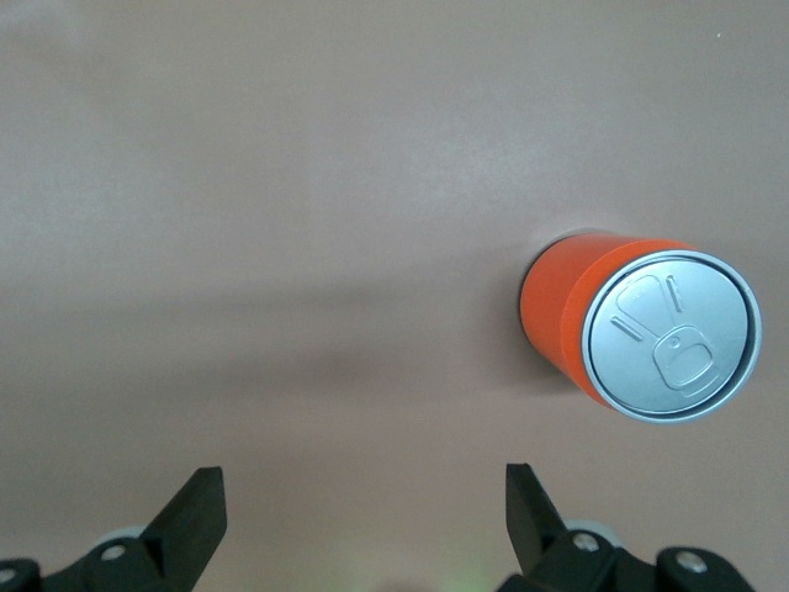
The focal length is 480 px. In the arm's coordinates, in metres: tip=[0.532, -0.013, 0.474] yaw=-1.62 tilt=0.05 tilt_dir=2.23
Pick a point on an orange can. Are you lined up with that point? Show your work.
Orange can: at (650, 323)
Where the gripper would land: (400, 289)
Gap right in the picture ~ 0.236 m
Gap up in the picture ~ -0.007 m
Picture right, in the arm's axes = (cos(yaw), sin(yaw)) = (cos(-1.62), sin(-1.62)) = (-0.049, -0.999)
Picture up, in the arm's axes = (-sin(yaw), cos(yaw)) = (0.999, -0.049)
Move = gap right * picture right + gap up * picture up = 0.236 * (-0.049, -0.999) + (-0.007) * (0.999, -0.049) = (-0.019, -0.235) m
Goal = tip + move = (0.532, -0.013) + (-0.019, -0.235) = (0.513, -0.248) m
Distance to move = sqrt((-0.019)**2 + (-0.235)**2) = 0.236 m
Lined up (within 0.02 m)? 0.236 >= 0.02, so no
